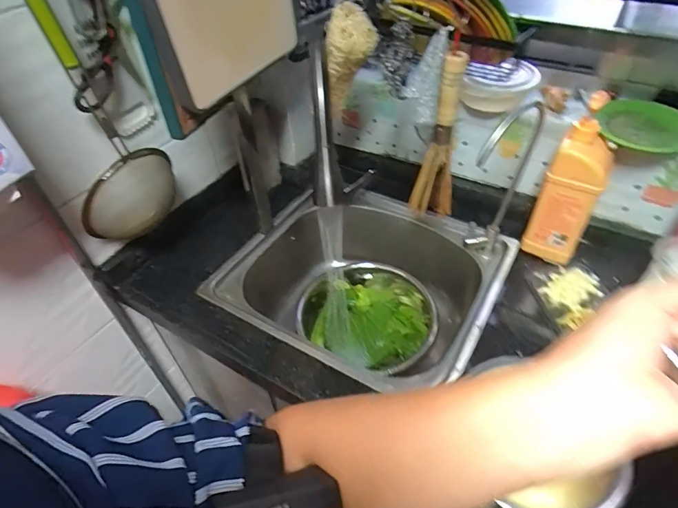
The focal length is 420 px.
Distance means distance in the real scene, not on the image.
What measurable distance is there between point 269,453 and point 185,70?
1.890 ft

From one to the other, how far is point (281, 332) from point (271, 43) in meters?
0.44

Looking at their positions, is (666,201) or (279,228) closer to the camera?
(666,201)

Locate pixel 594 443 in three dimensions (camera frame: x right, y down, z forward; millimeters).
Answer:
(128, 95, 208)

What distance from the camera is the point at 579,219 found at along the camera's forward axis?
677 millimetres

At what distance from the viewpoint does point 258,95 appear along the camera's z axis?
2.861 ft

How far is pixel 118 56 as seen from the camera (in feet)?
1.99

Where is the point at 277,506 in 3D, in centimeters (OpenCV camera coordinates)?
(-3.3, 13.6, 22.3)

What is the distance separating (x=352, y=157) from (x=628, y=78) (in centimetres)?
50.8

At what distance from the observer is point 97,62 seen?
581 mm

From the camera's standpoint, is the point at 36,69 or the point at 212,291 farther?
the point at 212,291

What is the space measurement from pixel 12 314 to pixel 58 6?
45.8 cm

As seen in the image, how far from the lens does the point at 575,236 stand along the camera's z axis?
698 millimetres

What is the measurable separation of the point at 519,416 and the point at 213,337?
52.4cm

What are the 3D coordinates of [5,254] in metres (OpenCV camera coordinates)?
(-0.451, 0.000, 0.562)

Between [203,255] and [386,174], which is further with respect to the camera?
[386,174]

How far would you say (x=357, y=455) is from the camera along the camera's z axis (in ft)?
0.83

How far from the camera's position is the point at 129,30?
624mm

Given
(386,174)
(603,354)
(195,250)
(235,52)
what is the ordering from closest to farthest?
(603,354) → (235,52) → (195,250) → (386,174)

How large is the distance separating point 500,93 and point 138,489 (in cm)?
71.8

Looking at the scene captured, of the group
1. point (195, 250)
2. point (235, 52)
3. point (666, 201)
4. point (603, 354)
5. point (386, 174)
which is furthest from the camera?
point (386, 174)

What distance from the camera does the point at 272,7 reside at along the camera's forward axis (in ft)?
1.68

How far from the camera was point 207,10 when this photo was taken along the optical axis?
43.9cm
